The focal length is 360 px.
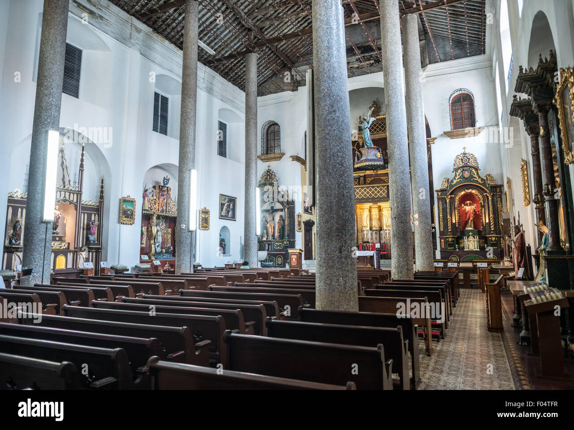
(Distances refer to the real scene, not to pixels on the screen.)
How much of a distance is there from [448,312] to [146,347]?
5.82 meters

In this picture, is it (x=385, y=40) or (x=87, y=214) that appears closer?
(x=385, y=40)

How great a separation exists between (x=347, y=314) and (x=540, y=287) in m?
2.66

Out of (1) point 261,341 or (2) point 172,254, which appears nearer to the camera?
(1) point 261,341

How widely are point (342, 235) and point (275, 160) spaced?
585 inches

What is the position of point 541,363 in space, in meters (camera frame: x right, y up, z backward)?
(2.56, -1.49, -3.61)

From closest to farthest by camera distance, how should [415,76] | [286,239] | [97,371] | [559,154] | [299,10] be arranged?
[97,371], [559,154], [415,76], [299,10], [286,239]

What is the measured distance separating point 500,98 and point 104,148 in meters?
14.4

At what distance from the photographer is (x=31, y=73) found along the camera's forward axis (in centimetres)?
963

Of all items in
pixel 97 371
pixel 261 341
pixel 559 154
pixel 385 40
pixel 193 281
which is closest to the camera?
pixel 97 371

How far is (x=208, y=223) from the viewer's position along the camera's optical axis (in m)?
15.8

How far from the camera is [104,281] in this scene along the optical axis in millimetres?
7134

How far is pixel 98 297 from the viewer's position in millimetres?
5644

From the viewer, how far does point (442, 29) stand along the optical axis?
1538cm

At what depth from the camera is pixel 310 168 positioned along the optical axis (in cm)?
462

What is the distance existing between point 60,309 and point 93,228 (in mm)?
7163

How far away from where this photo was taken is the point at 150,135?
13.6m

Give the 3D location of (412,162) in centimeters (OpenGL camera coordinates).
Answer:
(360, 149, -1032)

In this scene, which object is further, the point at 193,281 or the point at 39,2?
the point at 39,2

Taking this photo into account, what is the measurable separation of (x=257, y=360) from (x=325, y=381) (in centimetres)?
54

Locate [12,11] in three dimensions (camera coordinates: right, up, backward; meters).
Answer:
(-7.13, 5.31, -9.40)

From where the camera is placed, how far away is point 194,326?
341cm

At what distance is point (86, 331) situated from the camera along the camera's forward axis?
324 centimetres
